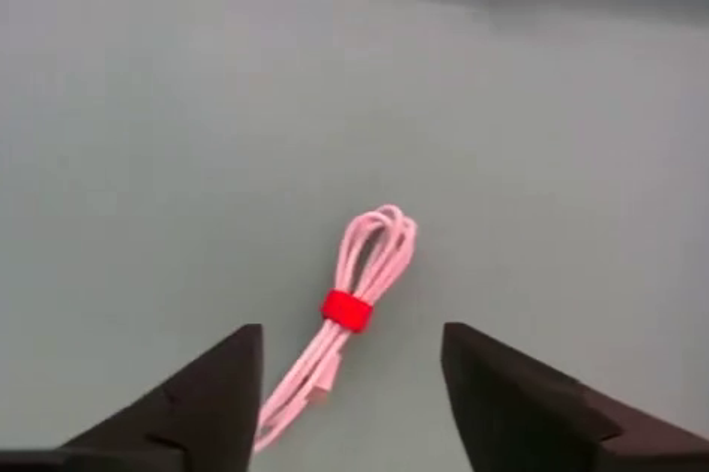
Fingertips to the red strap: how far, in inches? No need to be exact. I'd put it at 4 inches.
